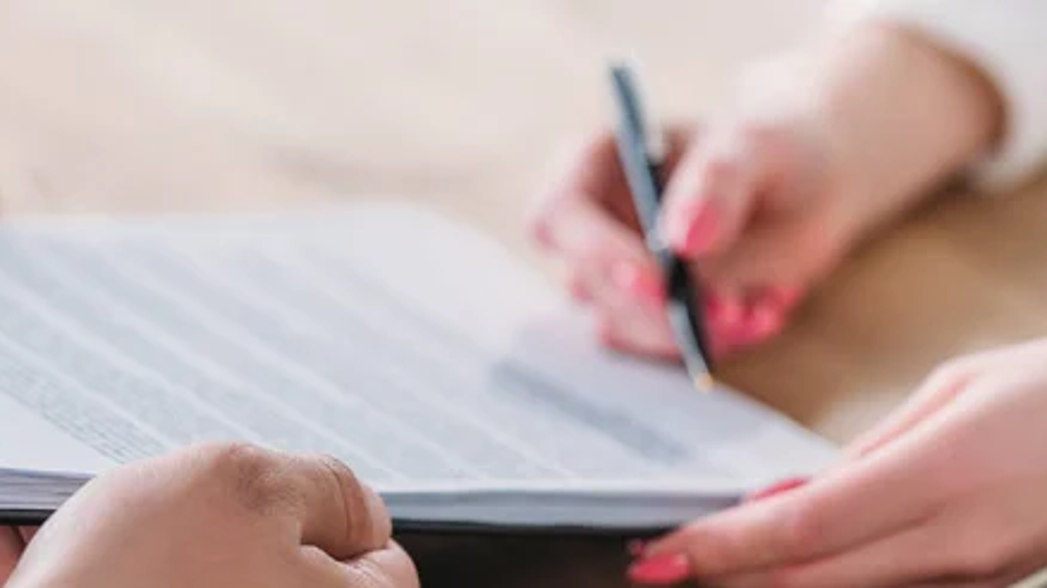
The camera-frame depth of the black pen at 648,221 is 1.015 m.
